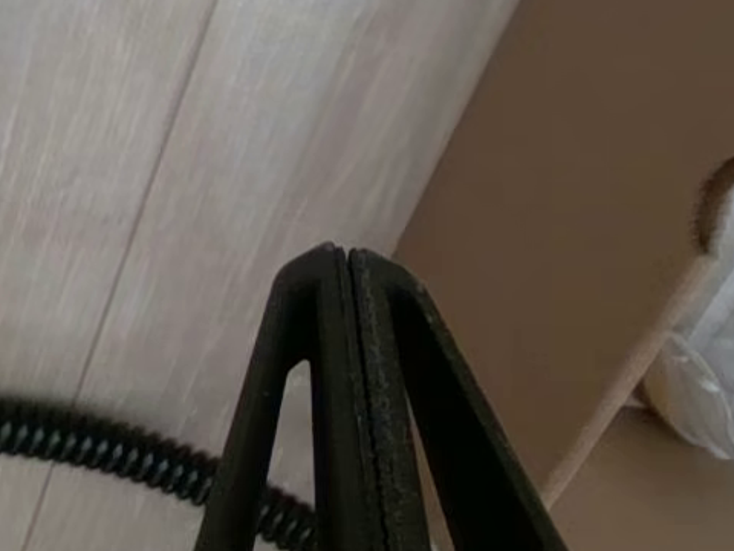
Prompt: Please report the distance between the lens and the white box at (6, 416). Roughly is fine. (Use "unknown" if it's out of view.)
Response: unknown

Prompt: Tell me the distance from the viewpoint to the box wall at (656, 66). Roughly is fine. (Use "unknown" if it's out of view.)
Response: About 30 centimeters.

